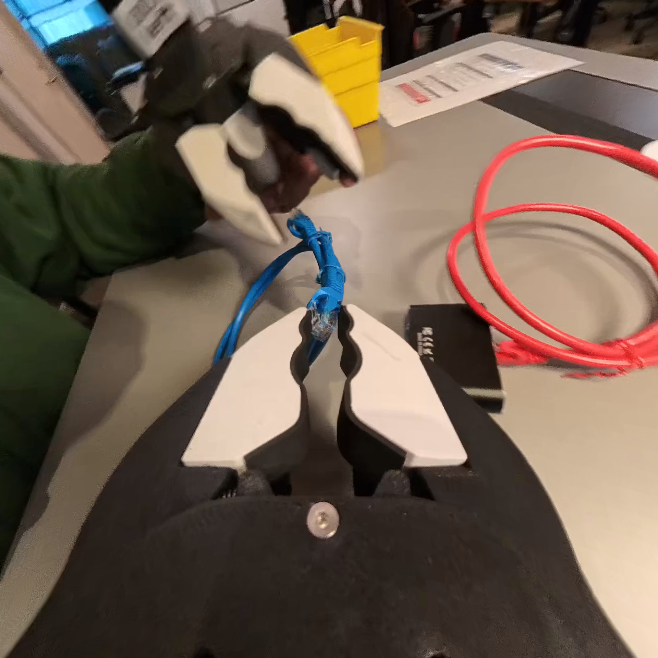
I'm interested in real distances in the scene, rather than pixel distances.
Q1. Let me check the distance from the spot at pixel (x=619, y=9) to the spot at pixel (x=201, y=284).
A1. 489.0 cm.

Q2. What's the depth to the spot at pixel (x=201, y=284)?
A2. 30.5 cm.

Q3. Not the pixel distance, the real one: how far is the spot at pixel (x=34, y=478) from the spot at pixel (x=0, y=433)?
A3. 4.5 cm.

